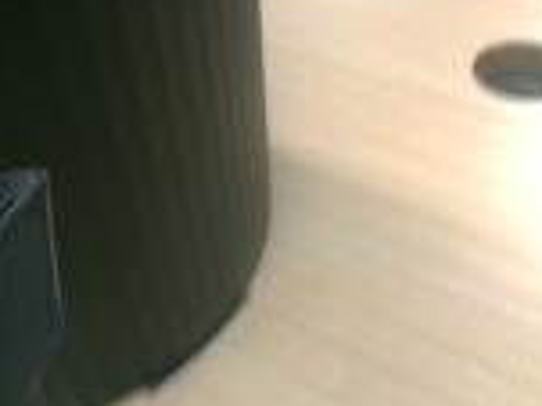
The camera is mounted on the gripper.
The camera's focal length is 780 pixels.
Question: What depth would a depth sensor at the camera report for pixel [127, 174] (cm)?
Answer: 20.8 cm

Question: What depth would a depth sensor at the camera report for pixel [461, 44] (cm)?
Answer: 39.7 cm

Question: What depth would a depth sensor at the camera report for pixel [73, 382] (cm)?
Answer: 24.8 cm

Question: What depth would a depth sensor at the camera report for pixel [321, 332] (cm)?
Answer: 28.0 cm

Question: What depth would a depth sensor at the camera report for pixel [174, 30] (cm)?
Answer: 19.5 cm

